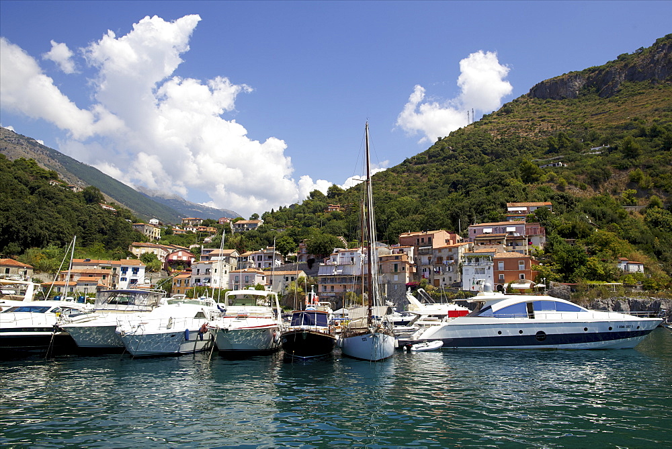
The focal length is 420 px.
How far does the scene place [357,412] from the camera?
520 inches

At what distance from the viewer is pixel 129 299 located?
93.4 feet

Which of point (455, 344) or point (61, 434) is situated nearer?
point (61, 434)

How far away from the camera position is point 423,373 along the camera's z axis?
65.8 ft

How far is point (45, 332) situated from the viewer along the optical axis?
78.7 ft

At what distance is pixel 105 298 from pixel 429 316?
25321 millimetres

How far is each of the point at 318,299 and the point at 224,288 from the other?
18.9 meters

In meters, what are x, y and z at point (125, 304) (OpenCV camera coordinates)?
(-13.97, 5.32, 28.08)

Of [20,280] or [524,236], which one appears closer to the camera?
[20,280]

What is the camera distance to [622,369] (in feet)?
69.2

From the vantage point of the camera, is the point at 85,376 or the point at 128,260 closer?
the point at 85,376

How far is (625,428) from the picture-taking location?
38.1 feet

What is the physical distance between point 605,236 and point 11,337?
223ft

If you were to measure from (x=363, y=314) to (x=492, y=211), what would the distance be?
49519 millimetres

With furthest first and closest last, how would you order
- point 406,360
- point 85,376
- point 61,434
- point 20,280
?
1. point 20,280
2. point 406,360
3. point 85,376
4. point 61,434

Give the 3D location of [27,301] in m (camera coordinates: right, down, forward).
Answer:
(-19.89, 4.96, 27.28)

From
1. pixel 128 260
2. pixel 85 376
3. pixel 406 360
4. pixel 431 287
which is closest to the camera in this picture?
pixel 85 376

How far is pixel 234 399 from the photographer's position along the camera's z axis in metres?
14.6

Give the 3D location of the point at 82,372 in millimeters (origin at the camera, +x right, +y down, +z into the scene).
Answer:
(-11453, 6677, 19172)

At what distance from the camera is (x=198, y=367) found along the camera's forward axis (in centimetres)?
2077

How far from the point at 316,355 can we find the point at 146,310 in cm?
1265

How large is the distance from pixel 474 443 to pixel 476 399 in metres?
4.82

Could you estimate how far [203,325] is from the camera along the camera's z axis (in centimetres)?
2539
